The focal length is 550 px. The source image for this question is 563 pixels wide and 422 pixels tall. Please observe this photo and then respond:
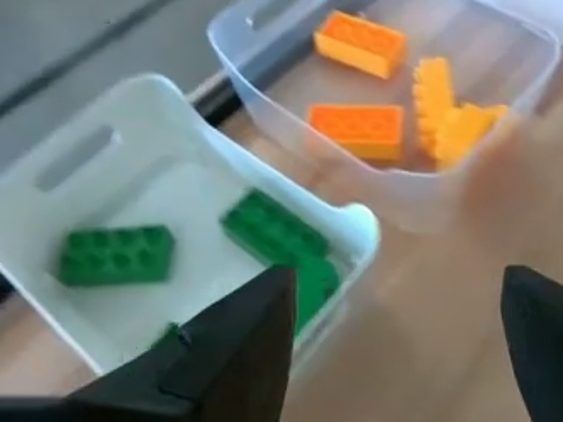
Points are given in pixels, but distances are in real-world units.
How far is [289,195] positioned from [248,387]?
0.861 ft

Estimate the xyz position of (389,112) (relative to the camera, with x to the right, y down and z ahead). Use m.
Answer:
(0.075, -0.069, 0.376)

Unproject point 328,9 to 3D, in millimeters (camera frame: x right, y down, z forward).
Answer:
(38, -161, 432)

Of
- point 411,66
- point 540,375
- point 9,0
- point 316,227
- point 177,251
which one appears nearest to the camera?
point 540,375

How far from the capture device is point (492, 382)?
0.30 metres

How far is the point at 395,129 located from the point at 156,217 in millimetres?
175

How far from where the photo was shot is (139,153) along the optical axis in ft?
1.28

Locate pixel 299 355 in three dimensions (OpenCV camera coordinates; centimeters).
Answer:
(0.9, 7.0, 27.0)

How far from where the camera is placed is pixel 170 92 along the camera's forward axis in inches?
14.03

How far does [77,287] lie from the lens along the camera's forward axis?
1.222ft

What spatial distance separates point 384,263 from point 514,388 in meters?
0.11

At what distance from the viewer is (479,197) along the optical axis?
1.167 feet

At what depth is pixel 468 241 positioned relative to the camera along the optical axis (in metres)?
0.34

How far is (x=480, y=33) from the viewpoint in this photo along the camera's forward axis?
0.43m

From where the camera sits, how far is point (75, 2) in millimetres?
2041

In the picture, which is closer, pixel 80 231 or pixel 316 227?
pixel 316 227

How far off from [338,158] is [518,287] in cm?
25.6

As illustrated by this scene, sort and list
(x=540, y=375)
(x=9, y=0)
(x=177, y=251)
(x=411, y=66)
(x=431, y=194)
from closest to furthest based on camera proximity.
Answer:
(x=540, y=375) → (x=431, y=194) → (x=177, y=251) → (x=411, y=66) → (x=9, y=0)

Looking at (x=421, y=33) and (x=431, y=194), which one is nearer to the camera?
(x=431, y=194)

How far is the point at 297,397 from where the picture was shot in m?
0.32

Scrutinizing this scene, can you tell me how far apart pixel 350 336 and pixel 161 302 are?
0.12 metres

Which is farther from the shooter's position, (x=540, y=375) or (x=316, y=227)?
(x=316, y=227)

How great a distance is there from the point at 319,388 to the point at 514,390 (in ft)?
0.36
